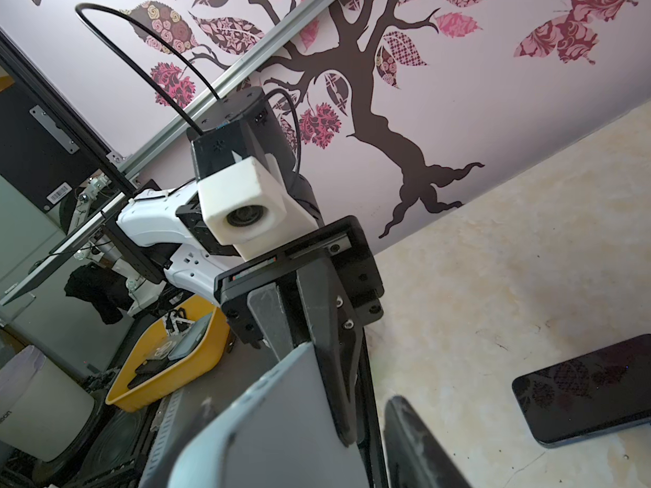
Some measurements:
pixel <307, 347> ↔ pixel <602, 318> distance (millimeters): 419
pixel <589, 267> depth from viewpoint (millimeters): 479
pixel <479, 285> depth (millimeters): 554
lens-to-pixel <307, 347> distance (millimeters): 163
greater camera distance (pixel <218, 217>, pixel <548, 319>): pixel <548, 319>
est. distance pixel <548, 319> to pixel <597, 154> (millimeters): 311
